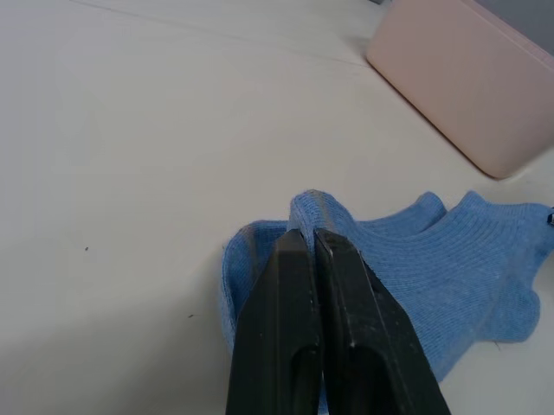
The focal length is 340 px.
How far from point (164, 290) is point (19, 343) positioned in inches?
1.69

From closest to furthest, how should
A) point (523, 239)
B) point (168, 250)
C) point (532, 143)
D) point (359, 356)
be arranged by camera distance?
point (359, 356)
point (168, 250)
point (523, 239)
point (532, 143)

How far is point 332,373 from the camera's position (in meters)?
0.063

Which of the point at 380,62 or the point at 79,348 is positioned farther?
the point at 380,62

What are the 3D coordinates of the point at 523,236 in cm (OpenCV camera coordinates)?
(15.6, 2.0, 21.4)

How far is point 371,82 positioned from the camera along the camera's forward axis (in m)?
0.399

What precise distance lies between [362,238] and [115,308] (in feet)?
0.318

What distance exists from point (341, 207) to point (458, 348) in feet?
0.289

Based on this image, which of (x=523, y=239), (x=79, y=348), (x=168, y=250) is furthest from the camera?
(x=523, y=239)

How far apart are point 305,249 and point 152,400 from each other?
67 mm

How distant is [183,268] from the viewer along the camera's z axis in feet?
0.437

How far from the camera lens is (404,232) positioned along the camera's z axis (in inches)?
7.17

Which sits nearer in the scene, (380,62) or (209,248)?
(209,248)

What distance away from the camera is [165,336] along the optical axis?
11.4 centimetres

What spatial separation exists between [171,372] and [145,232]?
55mm

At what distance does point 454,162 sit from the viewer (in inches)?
13.55

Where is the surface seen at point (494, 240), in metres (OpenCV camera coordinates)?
(0.131, 0.022, 0.205)

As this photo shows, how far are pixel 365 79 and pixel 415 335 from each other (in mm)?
384

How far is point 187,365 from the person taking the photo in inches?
4.35

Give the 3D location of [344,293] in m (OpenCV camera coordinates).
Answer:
(0.013, 0.017, 0.065)

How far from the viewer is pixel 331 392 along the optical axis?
64 millimetres

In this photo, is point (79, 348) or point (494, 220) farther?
point (494, 220)

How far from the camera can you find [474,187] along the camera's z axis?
12.80 inches
